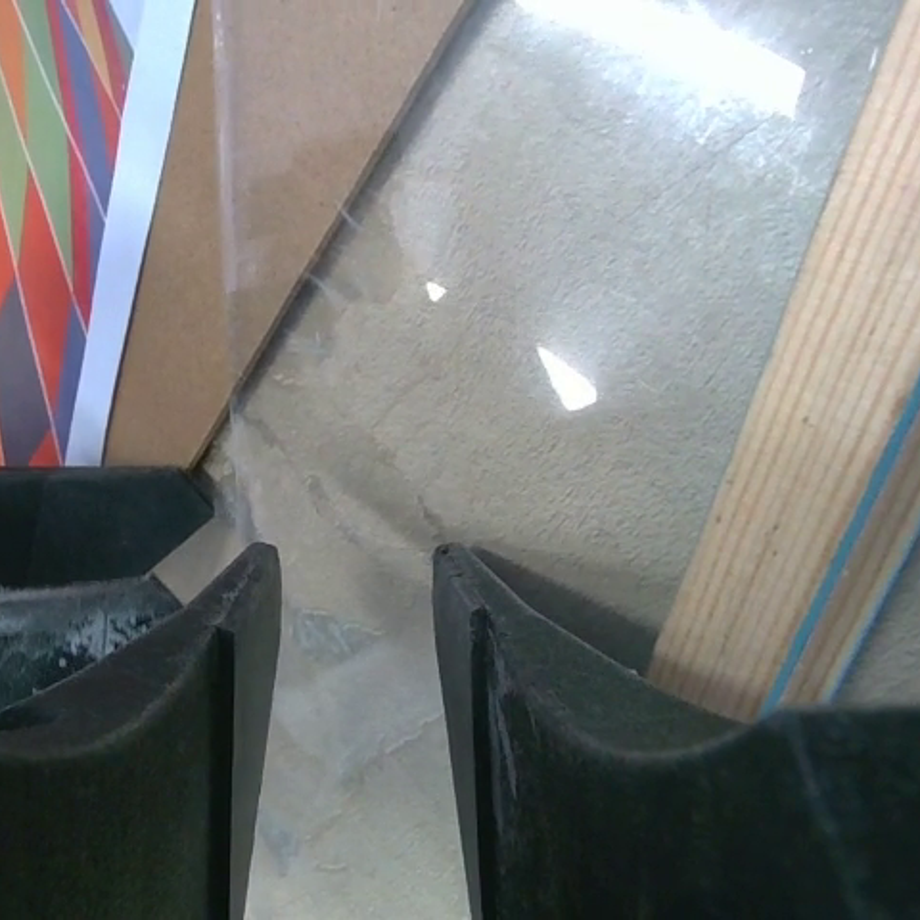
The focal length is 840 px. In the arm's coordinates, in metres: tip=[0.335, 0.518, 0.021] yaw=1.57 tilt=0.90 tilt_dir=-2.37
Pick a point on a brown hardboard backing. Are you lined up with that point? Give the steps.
Brown hardboard backing: pixel (324, 62)
Where the gripper would land if lowered vertically: (399, 540)
Gap right in the image ≈ -0.014 m
Gap up in the image ≈ 0.084 m
Image right, in the arm's axes = (cos(yaw), sin(yaw)) = (cos(1.57), sin(1.57)) = (0.001, 1.000)
Image up, in the arm's axes = (-sin(yaw), cos(yaw)) = (-1.000, 0.001)
Move = gap right · image right + gap up · image up = -0.014 · (0.001, 1.000) + 0.084 · (-1.000, 0.001) = (-0.084, -0.014) m
Goal = tip + move = (0.335, 0.518) + (-0.084, -0.014) = (0.251, 0.504) m
Length of the move = √((-0.084)² + (-0.014)²) = 0.085 m
Lined up (within 0.02 m)? 0.085 ≥ 0.02, so no
